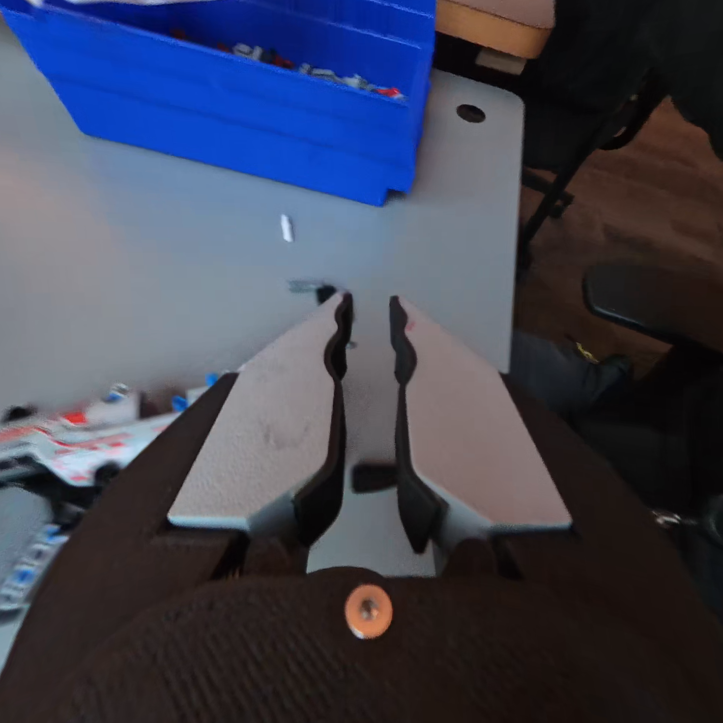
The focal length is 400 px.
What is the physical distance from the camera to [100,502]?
70 mm

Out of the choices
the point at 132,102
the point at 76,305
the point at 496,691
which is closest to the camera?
the point at 496,691

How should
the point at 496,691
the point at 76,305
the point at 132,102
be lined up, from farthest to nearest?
the point at 132,102, the point at 76,305, the point at 496,691

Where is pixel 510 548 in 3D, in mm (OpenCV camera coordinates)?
(23, 28, 62)

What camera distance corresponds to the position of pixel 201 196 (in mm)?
324

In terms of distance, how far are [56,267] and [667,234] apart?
6.168ft

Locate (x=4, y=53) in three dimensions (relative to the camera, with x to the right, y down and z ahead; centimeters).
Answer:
(-33.7, -29.5, 36.6)

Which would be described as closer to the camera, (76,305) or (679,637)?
(679,637)

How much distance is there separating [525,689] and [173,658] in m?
0.040

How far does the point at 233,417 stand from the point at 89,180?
13.25 inches

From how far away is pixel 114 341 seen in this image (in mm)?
261

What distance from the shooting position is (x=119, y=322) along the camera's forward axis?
0.266 metres

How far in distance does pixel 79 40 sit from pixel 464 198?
312 millimetres

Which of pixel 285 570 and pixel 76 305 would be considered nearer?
pixel 285 570

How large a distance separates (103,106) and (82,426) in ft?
0.859

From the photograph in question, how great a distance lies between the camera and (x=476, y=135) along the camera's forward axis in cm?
41.4

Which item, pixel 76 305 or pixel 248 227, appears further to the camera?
pixel 248 227

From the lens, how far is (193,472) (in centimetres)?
7.4

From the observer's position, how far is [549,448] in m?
0.076

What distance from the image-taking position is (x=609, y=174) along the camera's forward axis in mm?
1582

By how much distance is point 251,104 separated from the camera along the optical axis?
0.274 meters

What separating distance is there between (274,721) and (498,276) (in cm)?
33.1

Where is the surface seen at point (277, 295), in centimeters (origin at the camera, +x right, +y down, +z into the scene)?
(-6.1, -5.1, 29.2)
